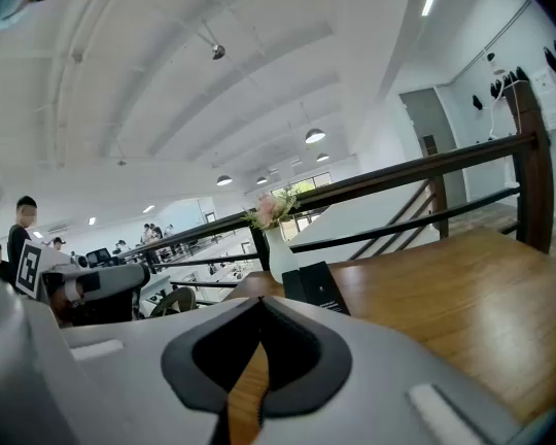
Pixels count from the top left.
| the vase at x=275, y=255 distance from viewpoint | 1.9 feet |
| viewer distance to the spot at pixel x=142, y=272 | 0.4 feet |
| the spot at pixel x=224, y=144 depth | 17.8 feet |
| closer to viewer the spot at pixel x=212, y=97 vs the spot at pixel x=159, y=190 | the spot at pixel x=212, y=97 |
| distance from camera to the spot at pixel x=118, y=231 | 12.6 feet |
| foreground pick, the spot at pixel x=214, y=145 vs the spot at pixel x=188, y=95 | the spot at pixel x=188, y=95 |
